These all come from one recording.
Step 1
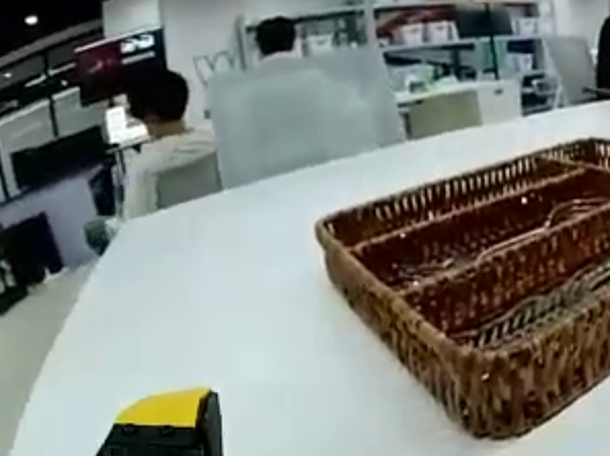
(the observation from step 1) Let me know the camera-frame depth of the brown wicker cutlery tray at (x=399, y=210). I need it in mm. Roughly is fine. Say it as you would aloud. three hundred ninety-four millimetres
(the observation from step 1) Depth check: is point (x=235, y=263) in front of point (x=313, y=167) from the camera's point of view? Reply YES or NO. YES
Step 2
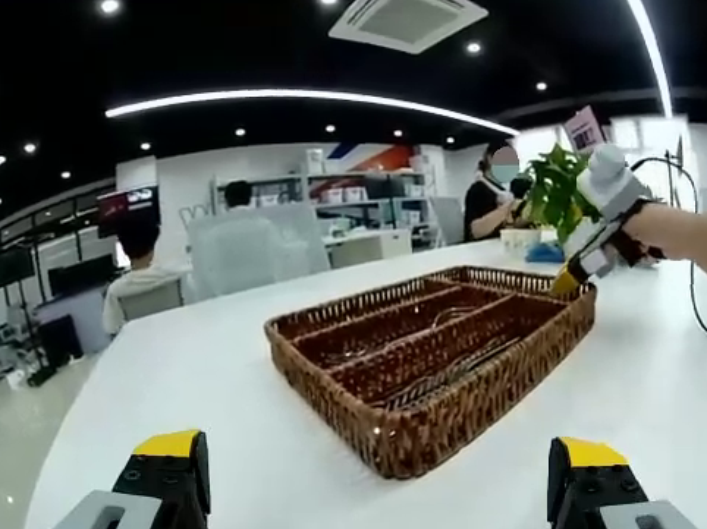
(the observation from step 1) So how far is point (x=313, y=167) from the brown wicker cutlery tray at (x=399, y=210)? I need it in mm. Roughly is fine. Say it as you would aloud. five hundred thirty-eight millimetres
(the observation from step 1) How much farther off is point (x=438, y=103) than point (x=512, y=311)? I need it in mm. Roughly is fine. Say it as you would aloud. two thousand nine hundred thirty-eight millimetres
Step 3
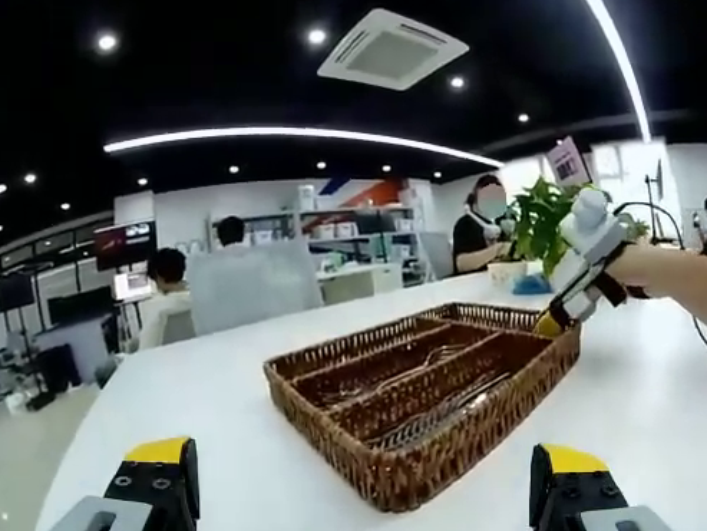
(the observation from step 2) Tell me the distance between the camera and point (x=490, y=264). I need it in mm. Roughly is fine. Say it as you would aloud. seven hundred seventy-three millimetres
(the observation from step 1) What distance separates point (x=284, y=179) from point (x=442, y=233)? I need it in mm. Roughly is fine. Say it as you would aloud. five hundred sixty-two millimetres
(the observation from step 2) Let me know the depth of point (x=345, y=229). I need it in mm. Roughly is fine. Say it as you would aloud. three thousand six hundred twenty millimetres
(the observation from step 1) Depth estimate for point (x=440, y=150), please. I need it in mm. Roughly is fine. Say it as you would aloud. seven hundred eighty-four millimetres
